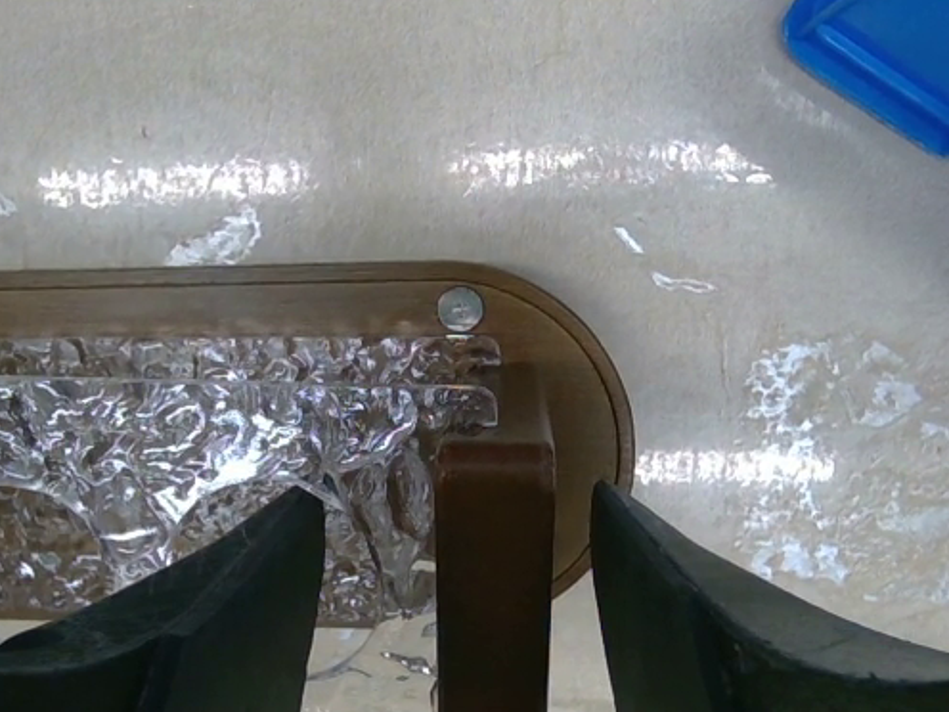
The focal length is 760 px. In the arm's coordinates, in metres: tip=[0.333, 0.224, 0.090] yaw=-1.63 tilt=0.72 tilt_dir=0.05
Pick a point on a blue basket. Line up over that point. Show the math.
Blue basket: pixel (930, 31)
Where the gripper would land: (455, 502)
Offset right in the image ≈ 0.092 m
Offset up in the image ≈ 0.092 m
Image right, in the arm's axes = (cos(yaw), sin(yaw)) = (cos(-1.63), sin(-1.63)) = (-0.059, -0.998)
Image up, in the arm's axes = (-sin(yaw), cos(yaw)) = (0.998, -0.059)
Move = offset right × image right + offset up × image up = 0.092 × (-0.059, -0.998) + 0.092 × (0.998, -0.059) = (0.086, -0.097) m
Target = tip + move = (0.333, 0.224) + (0.086, -0.097) = (0.419, 0.127) m
Length of the move = √(0.086² + (-0.097)²) = 0.130 m
Lined up before the move (within 0.02 m)? 0.130 ≥ 0.02, so no
